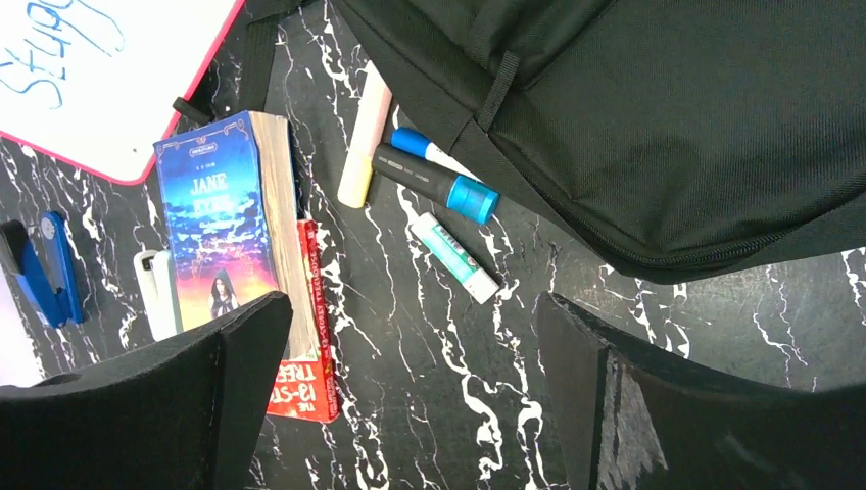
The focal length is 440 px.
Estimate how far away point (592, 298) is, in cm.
31.7
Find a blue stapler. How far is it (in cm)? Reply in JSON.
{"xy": [52, 271], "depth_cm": 59.0}
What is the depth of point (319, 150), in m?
0.386
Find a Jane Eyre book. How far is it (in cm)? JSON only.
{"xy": [217, 229], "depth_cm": 39.8}
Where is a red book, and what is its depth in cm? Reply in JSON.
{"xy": [301, 392], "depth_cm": 43.3}
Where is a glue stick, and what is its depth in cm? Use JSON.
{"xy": [455, 256], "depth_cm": 33.6}
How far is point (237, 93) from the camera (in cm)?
41.0
